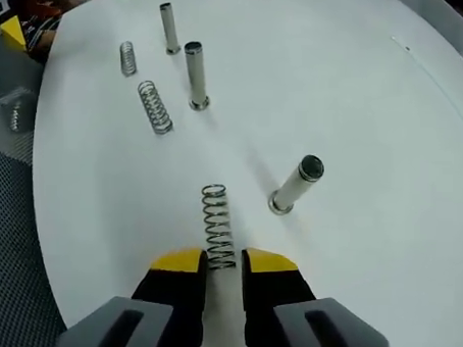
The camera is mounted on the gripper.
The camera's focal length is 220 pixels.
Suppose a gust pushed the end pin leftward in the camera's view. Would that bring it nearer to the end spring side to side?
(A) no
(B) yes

B

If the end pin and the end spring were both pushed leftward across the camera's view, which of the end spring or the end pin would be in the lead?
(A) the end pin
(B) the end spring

B

